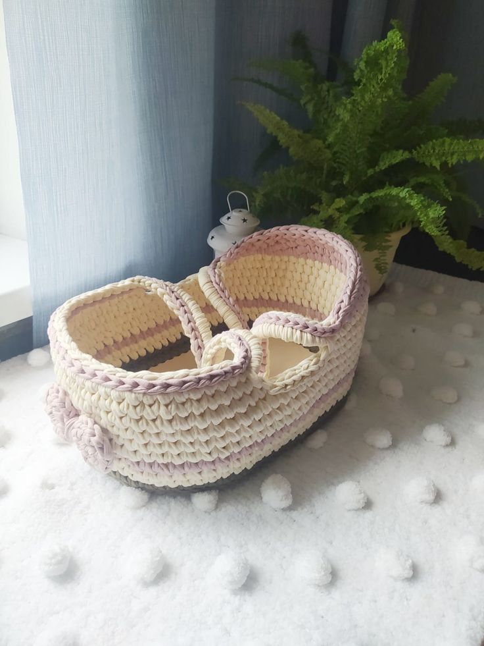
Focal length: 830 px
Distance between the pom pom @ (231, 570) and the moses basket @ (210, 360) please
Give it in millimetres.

~198 mm

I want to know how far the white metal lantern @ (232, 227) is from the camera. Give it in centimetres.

Estimated at 92.0 cm.

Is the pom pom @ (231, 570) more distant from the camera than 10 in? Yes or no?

Yes

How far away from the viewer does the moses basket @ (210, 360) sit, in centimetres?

Roughly 77.6 cm from the viewpoint.

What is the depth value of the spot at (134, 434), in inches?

Somewhere near 26.7 in.

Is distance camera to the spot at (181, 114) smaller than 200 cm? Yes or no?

Yes

